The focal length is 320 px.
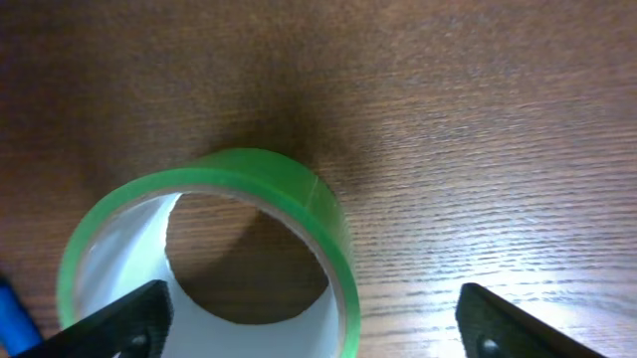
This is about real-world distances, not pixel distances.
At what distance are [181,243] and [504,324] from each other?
12.4 cm

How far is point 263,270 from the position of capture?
0.471 feet

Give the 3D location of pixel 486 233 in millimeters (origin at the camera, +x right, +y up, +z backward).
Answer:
(72, -23, -135)

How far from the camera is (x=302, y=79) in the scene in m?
0.126

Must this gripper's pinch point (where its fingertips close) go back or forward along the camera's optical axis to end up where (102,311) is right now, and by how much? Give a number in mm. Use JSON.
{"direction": "back", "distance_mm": 24}

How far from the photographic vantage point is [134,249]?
11.7 centimetres

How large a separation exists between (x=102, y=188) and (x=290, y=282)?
0.092 meters

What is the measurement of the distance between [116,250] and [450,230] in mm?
125

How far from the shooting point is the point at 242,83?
0.128 meters

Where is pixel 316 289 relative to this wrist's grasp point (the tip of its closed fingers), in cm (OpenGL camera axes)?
(0.0, -1.5, -4.9)

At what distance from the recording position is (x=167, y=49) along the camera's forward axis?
0.126 m

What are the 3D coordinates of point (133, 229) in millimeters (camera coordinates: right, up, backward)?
(-61, -17, -107)

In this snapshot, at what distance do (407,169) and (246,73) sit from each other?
75mm

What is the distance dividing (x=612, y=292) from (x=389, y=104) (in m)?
0.126

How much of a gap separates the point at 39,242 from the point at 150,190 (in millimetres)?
106

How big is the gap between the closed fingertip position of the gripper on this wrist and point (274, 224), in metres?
0.050

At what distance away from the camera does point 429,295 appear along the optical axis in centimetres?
14.2

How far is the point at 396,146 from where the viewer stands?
0.130 meters

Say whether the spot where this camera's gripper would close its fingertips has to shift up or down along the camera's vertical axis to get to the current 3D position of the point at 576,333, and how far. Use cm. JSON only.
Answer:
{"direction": "down", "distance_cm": 3.5}

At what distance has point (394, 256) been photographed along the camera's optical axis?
139 millimetres

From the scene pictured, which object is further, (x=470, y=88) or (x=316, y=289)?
(x=316, y=289)

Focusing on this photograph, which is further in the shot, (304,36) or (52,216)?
(52,216)

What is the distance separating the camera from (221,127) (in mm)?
132

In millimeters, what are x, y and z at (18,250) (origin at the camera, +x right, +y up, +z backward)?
(-137, -33, -148)
